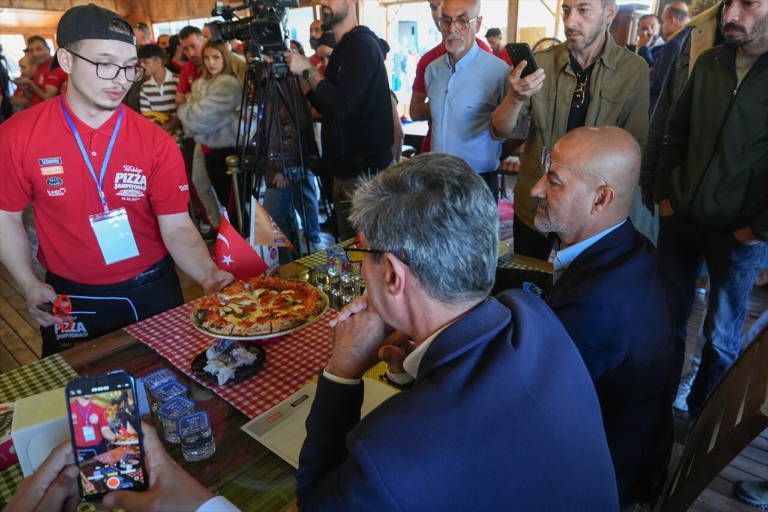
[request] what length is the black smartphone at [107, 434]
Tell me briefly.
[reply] Around 0.16 m, longest side.
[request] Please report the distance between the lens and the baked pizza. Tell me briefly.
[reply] Depth: 1.45 m.
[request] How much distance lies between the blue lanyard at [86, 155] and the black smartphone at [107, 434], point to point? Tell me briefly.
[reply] Around 0.81 m.
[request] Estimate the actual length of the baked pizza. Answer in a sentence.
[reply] I'd say 0.30 m.
